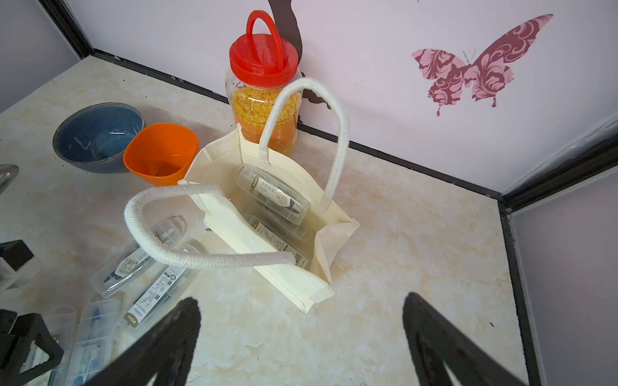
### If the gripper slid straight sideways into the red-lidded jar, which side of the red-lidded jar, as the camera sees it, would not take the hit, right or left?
Left.

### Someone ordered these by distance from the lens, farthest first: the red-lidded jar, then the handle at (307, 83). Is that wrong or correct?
Correct.

